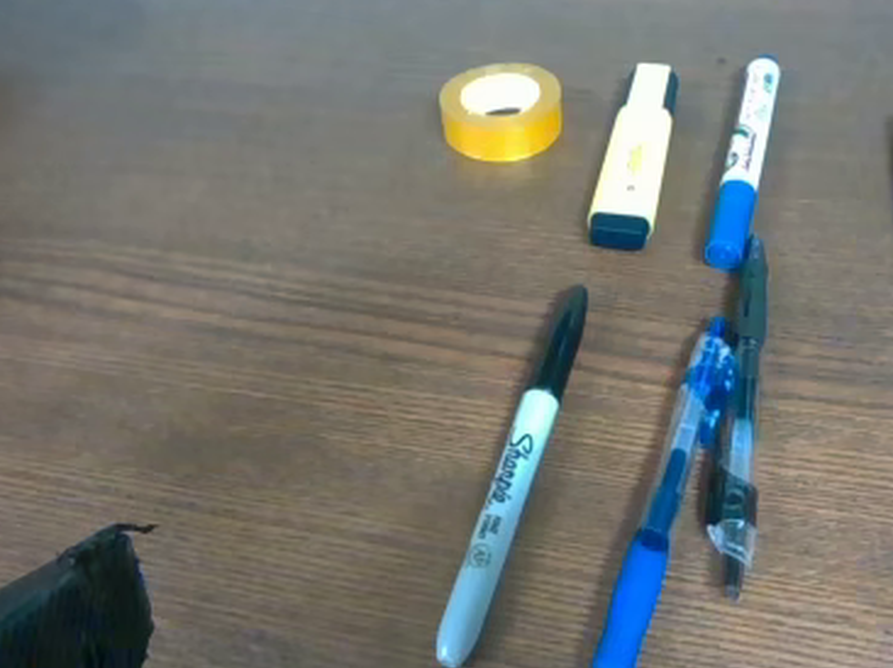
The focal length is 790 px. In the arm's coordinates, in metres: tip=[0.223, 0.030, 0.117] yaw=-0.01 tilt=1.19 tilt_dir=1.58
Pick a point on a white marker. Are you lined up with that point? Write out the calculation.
White marker: at (476, 583)
Going straight down, the gripper lands: below the image
Offset right in the image ≈ -0.024 m
Offset up in the image ≈ 0.051 m
Image right, in the arm's axes = (cos(yaw), sin(yaw)) = (cos(-0.01), sin(-0.01)) = (1.000, -0.010)
Image up, in the arm's axes = (-sin(yaw), cos(yaw)) = (0.010, 1.000)
Move = offset right × image right + offset up × image up = -0.024 × (1.000, -0.010) + 0.051 × (0.010, 1.000) = (-0.023, 0.051) m
New position = tip + move = (0.223, 0.030) + (-0.023, 0.051) = (0.200, 0.081) m
Distance to move = √((-0.023)² + 0.051²) = 0.056 m
Lined up (within 0.02 m)? 0.056 ≥ 0.02, so no
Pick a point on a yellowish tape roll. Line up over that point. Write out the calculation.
Yellowish tape roll: at (498, 96)
Going straight down, the gripper lands: below the image
Offset right in the image ≈ -0.027 m
Offset up in the image ≈ 0.284 m
Image right, in the arm's axes = (cos(yaw), sin(yaw)) = (cos(-0.01), sin(-0.01)) = (1.000, -0.010)
Image up, in the arm's axes = (-sin(yaw), cos(yaw)) = (0.010, 1.000)
Move = offset right × image right + offset up × image up = -0.027 × (1.000, -0.010) + 0.284 × (0.010, 1.000) = (-0.024, 0.284) m
New position = tip + move = (0.223, 0.030) + (-0.024, 0.284) = (0.199, 0.314) m
Distance to move = √((-0.024)² + 0.284²) = 0.285 m
Lined up to begin with (within 0.02 m)? 0.285 ≥ 0.02, so no
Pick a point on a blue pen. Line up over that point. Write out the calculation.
Blue pen: at (703, 393)
Going straight down, the gripper lands: below the image
Offset right in the image ≈ 0.047 m
Offset up in the image ≈ 0.113 m
Image right, in the arm's axes = (cos(yaw), sin(yaw)) = (cos(-0.01), sin(-0.01)) = (1.000, -0.010)
Image up, in the arm's axes = (-sin(yaw), cos(yaw)) = (0.010, 1.000)
Move = offset right × image right + offset up × image up = 0.047 × (1.000, -0.010) + 0.113 × (0.010, 1.000) = (0.048, 0.113) m
New position = tip + move = (0.223, 0.030) + (0.048, 0.113) = (0.271, 0.143) m
Distance to move = √(0.048² + 0.113²) = 0.123 m
Lined up to begin with (within 0.02 m)? 0.123 ≥ 0.02, so no
